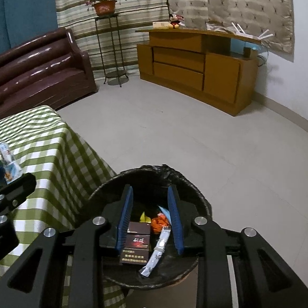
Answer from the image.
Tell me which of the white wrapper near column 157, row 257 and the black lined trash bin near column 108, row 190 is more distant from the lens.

black lined trash bin

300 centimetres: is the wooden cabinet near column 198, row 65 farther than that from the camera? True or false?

False

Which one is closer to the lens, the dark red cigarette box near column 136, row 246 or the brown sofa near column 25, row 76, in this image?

dark red cigarette box

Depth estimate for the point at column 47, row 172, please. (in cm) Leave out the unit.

17.1

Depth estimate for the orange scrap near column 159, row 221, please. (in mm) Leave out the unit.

313

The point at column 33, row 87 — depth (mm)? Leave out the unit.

1399

